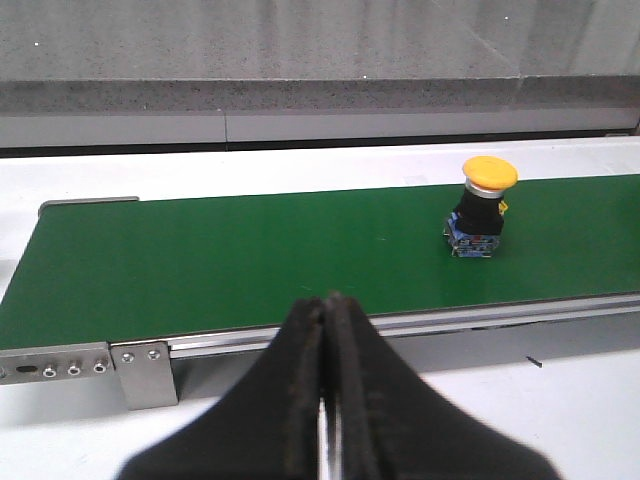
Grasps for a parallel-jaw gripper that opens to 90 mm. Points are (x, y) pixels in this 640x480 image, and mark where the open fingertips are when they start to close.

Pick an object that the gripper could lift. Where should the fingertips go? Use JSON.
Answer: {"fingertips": [[440, 193], [521, 214]]}

